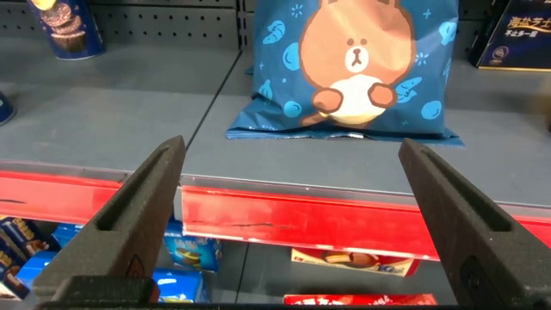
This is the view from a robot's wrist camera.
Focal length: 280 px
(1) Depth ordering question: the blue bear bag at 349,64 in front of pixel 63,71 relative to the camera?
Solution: Yes.
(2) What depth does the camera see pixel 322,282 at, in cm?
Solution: 55.4
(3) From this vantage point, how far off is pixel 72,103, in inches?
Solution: 12.2
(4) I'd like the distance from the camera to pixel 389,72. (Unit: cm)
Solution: 20.7
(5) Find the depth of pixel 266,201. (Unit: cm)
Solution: 20.6
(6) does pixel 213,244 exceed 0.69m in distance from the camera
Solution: No.
